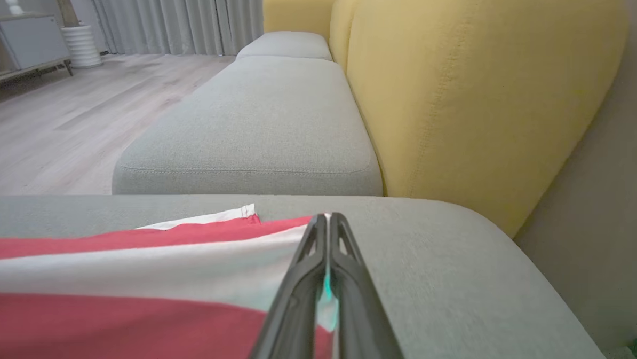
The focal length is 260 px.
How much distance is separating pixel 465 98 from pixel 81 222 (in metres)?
0.552

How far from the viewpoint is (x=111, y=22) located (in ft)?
10.043

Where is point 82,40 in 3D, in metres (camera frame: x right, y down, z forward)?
(-2.199, -1.296, 2.504)

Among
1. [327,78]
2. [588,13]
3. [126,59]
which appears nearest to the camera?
[588,13]

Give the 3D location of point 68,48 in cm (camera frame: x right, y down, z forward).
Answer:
(-215.8, -112.7, 229.7)

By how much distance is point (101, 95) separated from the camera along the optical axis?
6.335 ft

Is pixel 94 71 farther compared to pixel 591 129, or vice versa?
pixel 94 71

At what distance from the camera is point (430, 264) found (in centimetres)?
28.2

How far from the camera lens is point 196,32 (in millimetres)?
3153

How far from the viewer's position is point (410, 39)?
1.636 ft

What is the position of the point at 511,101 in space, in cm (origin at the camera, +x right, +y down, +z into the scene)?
(29.7, -11.9, 40.0)

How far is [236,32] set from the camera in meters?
3.174

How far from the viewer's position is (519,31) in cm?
35.6

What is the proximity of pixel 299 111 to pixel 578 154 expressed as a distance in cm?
59.4

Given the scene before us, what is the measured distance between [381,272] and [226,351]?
6.32 inches

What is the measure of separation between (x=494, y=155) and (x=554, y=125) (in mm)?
100

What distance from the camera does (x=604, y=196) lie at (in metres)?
0.414

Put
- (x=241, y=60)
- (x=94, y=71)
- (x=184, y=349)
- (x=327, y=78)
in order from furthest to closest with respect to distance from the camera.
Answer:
(x=94, y=71) > (x=241, y=60) > (x=327, y=78) > (x=184, y=349)

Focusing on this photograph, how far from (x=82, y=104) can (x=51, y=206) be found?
1.936m

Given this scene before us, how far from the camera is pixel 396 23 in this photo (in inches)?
23.65

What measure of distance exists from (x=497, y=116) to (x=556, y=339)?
320mm

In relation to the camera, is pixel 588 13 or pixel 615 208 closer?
pixel 588 13

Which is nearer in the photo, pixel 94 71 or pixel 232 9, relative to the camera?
pixel 94 71
